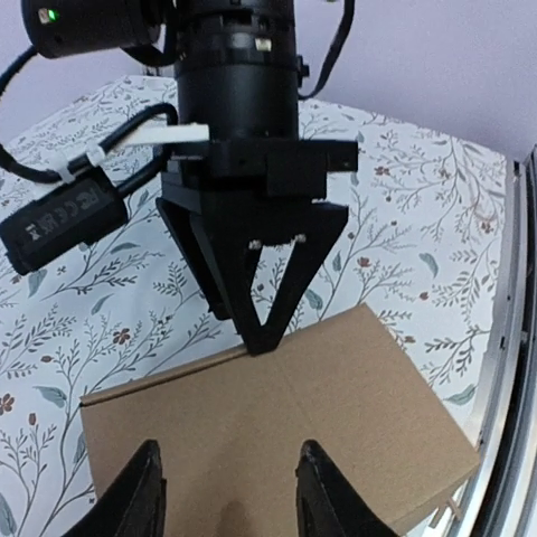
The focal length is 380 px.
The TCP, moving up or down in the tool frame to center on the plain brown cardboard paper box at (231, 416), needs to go 43 mm down.
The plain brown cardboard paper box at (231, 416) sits 70 mm from the gripper's fingertips.
